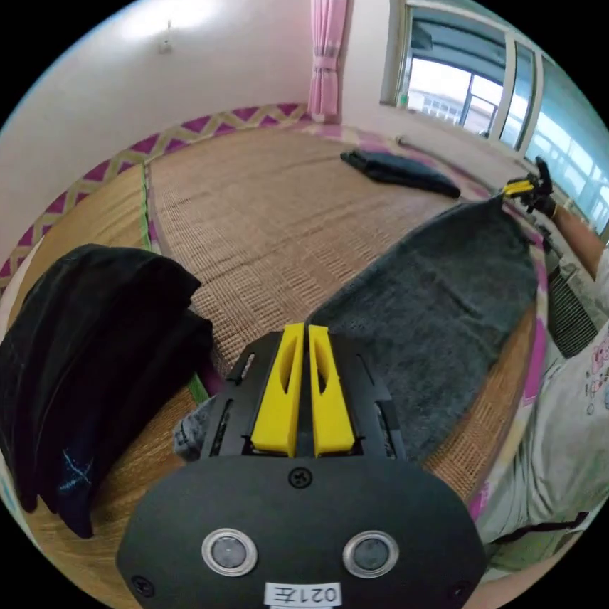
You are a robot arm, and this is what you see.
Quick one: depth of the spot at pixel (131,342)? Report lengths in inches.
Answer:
7.1
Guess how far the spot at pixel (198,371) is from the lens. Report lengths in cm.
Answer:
23.2
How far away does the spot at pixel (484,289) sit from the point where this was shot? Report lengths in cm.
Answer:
30.6
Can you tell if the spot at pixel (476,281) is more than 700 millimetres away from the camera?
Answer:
no
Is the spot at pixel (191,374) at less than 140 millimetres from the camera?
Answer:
no
